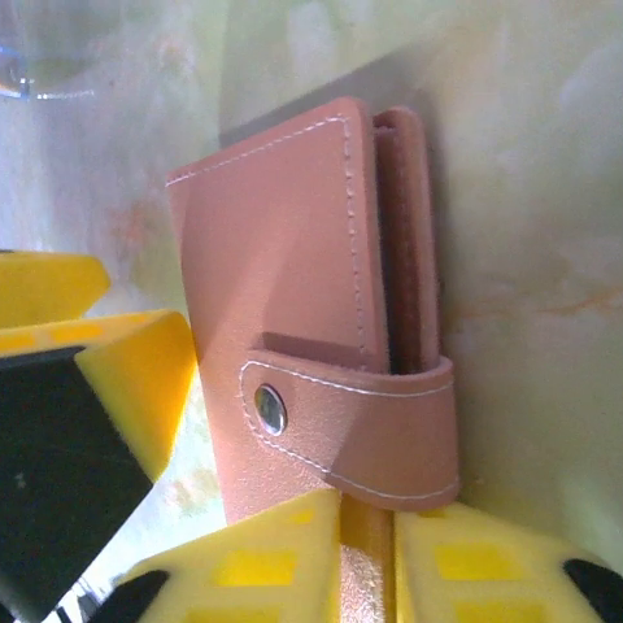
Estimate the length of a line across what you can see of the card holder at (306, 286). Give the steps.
Physical span ≈ 6.3 cm
Opposite edges: (291, 119), (335, 487)
Apparent span = √((335 - 291)² + (487 - 119)²) = 371 px
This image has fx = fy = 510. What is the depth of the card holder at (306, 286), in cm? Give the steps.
Depth = focal length · physical span / apparent span = 510 · 6.3 / 371 = 8.7 cm
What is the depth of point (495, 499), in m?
0.088
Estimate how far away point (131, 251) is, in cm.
19.5
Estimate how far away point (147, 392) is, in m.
0.108
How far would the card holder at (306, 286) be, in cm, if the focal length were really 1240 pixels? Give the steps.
Depth = focal length · physical span / apparent span = 1240 · 6.3 / 371 = 21.1 cm
